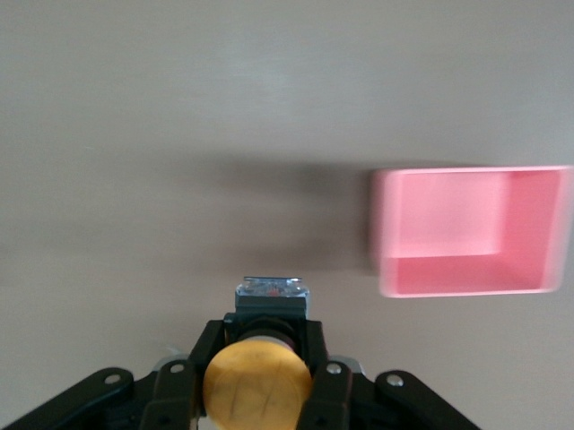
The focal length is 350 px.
* **more distant: the surface at 329,98 or the surface at 520,402:** The surface at 520,402
* **pink bin pixel:** 466,236
* **measured depth of the surface at 127,414:** 104 mm
